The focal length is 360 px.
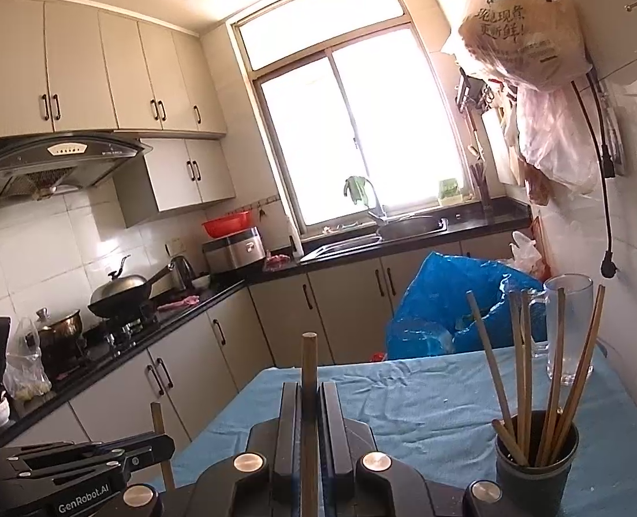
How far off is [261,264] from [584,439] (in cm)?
179.2

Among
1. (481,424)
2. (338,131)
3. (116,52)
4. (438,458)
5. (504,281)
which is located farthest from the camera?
(338,131)

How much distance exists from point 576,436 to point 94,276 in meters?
1.899

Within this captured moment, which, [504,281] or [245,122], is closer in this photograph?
[504,281]

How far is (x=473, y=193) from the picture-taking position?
6.118 feet

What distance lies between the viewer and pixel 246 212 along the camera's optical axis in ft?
7.172

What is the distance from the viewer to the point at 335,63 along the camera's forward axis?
2.013 m

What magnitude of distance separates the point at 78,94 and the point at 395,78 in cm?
171.7

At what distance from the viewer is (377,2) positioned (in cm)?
183.2

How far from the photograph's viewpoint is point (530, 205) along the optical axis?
1.272 meters

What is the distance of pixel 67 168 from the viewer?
1170 mm

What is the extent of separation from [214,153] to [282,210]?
0.599 m

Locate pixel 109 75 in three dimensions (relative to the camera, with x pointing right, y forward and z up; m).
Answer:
(-1.009, 1.369, 0.948)

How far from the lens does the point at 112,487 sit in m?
0.123

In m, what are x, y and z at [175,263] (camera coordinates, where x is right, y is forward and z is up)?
(-0.841, 1.973, -0.019)

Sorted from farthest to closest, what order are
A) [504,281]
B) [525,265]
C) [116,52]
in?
[116,52]
[525,265]
[504,281]

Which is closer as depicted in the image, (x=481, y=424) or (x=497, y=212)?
(x=481, y=424)

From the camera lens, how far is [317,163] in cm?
224.8

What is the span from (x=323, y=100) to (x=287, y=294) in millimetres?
1268

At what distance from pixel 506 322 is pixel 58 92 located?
1766 millimetres

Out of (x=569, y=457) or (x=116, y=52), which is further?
(x=116, y=52)

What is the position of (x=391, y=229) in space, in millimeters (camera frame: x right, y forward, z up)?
(355, 1713, 143)

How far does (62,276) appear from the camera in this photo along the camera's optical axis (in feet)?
4.471
